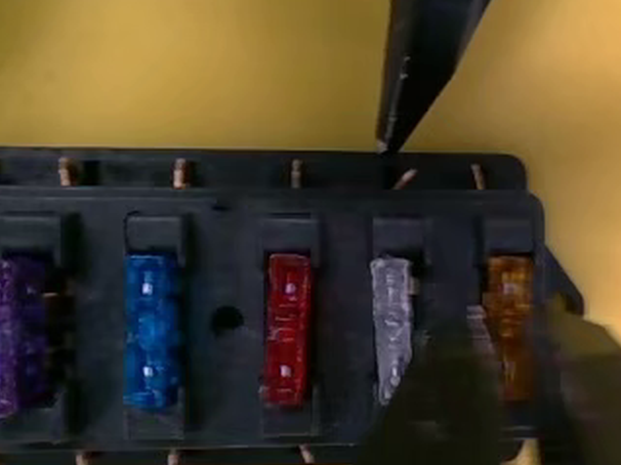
The depth of point (266, 8) exceeds that of point (18, 405) by 2.6cm.
From the lens, point (102, 176) is about 12.7cm away.
From the look of it, point (120, 270) is 11.7cm from the camera.
Point (114, 75) sits 13.5cm from the camera.
